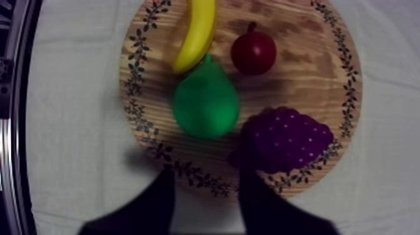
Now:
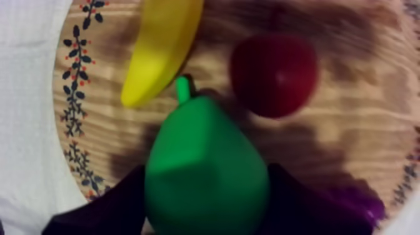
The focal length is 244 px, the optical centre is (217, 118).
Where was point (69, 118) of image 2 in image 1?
[131, 84]
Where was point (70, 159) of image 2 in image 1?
[128, 112]
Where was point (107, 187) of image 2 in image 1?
[156, 129]
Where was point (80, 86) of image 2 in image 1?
[141, 64]
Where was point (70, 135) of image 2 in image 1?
[131, 95]
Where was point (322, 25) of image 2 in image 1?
[276, 32]
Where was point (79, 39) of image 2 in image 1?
[140, 36]
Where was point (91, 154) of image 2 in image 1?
[146, 107]
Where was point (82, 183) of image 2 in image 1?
[137, 129]
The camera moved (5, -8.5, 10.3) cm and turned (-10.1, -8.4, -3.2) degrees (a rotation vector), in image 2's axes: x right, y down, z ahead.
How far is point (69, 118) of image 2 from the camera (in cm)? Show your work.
Same point in image 1: (131, 84)
Lens distortion: too large to triangulate
Depth by eye ≈ 14.6 cm
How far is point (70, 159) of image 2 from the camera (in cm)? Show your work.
Same point in image 1: (128, 112)
Lens distortion: too large to triangulate
Depth by eye ≈ 15.1 cm
